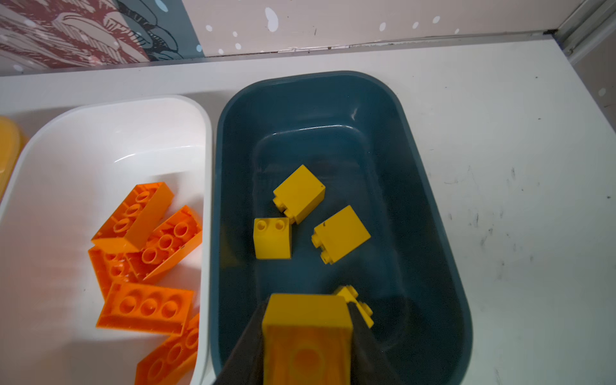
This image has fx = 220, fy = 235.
The point at (90, 117) sits 205 mm from the camera.
The direct distance between the point at (309, 258) and the teal tub at (412, 151) works out to 128 mm.
distance from the point at (559, 111) to the yellow brick at (307, 332) is roughly 390 mm
The image puts the yellow brick at (307, 332) at a depth of 75 mm.
Of the teal tub at (412, 151) and the point at (309, 258), the more remote from the camera is the point at (309, 258).
Comparing how far the point at (499, 21) and the point at (441, 158) are from the camera, the farther is the point at (499, 21).
Measured from the camera, the point at (368, 39) is 337 mm away.
